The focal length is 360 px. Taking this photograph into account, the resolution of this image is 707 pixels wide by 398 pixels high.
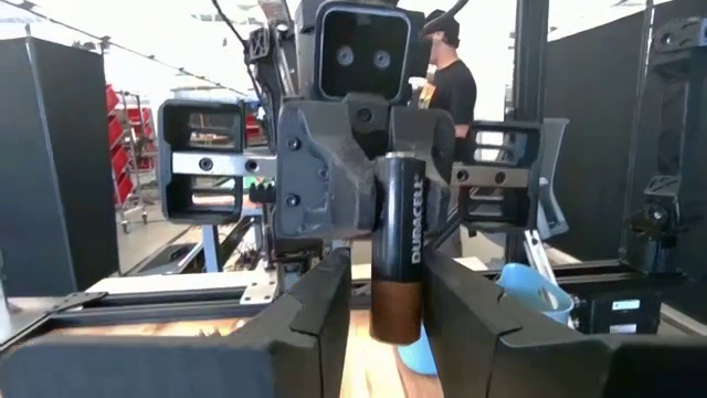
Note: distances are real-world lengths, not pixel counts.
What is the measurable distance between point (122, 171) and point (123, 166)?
0.075 meters

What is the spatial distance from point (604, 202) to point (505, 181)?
9.175 feet

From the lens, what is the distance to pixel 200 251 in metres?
1.812

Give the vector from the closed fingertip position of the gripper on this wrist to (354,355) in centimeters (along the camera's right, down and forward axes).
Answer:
(-1.3, 17.2, 33.7)

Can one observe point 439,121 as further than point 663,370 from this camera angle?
Yes

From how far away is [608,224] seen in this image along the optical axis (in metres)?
2.422

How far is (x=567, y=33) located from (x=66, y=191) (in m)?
3.881

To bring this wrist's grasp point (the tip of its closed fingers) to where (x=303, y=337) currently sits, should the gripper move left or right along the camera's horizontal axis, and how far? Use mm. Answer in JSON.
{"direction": "left", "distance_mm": 19}

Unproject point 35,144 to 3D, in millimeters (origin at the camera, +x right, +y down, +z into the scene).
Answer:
(-2184, -395, 2415)

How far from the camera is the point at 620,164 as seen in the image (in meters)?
2.312

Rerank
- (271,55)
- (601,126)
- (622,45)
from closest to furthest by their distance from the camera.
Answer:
(271,55) < (622,45) < (601,126)

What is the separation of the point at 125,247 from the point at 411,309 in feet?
13.699

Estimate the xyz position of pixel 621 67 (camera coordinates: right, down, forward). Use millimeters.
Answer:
(1693, -856, 2259)

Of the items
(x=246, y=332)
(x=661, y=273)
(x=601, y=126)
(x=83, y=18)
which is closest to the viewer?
(x=246, y=332)

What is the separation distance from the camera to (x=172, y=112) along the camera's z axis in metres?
0.158

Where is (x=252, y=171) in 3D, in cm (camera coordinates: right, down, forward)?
(-4.5, -1.3, 15.7)

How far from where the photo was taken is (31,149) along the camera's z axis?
2.421m

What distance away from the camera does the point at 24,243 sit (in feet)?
8.371

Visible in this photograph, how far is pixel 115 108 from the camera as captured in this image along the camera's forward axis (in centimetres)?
414.9

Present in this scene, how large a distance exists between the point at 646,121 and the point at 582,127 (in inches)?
19.59

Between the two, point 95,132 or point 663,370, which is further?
point 95,132

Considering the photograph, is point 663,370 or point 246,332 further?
point 246,332

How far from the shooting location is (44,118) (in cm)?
238.4

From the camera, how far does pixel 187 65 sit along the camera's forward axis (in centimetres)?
462.7

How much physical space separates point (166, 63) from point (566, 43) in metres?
4.485

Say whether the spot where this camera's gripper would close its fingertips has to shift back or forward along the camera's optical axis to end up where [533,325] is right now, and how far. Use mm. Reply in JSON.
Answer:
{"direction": "back", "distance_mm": 48}

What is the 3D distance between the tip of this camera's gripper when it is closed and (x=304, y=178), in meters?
0.056
